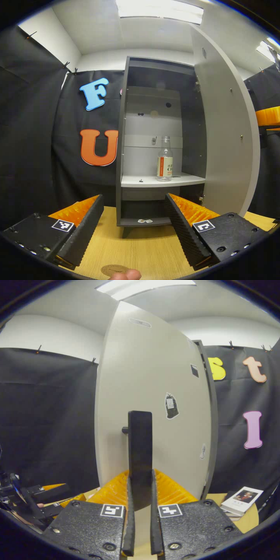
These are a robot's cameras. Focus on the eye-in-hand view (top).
**Question:** How far apart are the point at 213,171 and the lone grey cabinet located at 159,128 in real space, point to point (centimetres)? Just the number.
**Answer:** 41.1

**Question:** From the camera's point of view, which is nearer: the point at 143,114 or the point at 93,170?
**Answer:** point at 143,114

**Question:** Using depth, how far is the point at 101,223 from the point at 143,114 (centimetres)? Just the number.
**Answer:** 75.9

**Question:** Work out how far the point at 108,121 is from the camera's viewpoint. In centimetres, please. Just the number.
**Answer:** 90.8

